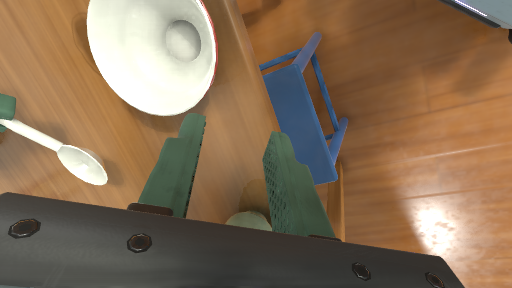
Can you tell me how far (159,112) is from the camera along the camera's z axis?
0.234m

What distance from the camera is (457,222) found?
3.466ft

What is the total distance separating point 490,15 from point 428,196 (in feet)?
2.178

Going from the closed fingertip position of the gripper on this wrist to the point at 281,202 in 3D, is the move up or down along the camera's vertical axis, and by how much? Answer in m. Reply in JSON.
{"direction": "down", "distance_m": 0.026}

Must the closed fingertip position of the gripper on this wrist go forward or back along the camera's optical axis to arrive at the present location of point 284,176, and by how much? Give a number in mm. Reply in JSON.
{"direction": "back", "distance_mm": 38}

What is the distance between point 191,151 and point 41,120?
357mm

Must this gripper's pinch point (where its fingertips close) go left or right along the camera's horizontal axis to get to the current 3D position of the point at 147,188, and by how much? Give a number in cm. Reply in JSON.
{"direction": "left", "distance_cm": 2.3}

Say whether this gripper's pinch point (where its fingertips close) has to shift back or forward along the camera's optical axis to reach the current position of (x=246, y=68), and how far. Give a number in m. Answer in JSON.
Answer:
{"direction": "forward", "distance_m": 0.106}

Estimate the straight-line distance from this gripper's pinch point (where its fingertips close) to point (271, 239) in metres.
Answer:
0.092

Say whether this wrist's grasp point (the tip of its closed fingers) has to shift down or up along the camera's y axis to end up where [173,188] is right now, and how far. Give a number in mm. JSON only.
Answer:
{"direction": "down", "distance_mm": 18}

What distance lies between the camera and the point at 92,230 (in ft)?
0.180

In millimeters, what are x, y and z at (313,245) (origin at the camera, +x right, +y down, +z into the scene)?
(14, 25, 68)

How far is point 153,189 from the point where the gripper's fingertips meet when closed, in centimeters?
7.1

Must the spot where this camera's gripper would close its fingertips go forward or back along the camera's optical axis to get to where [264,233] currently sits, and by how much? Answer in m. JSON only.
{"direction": "back", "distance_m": 0.086}

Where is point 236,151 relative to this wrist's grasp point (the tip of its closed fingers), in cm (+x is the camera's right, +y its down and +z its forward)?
(-1.0, 1.1, 14.6)

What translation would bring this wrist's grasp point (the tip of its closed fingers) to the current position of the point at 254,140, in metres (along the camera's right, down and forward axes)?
(0.010, -0.001, 0.135)

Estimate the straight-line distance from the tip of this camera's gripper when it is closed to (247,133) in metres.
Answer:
0.134

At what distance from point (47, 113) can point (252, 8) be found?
76.5 cm

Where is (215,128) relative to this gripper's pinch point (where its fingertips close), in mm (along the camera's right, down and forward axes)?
(-32, -14, 141)

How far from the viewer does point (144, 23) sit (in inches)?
9.66
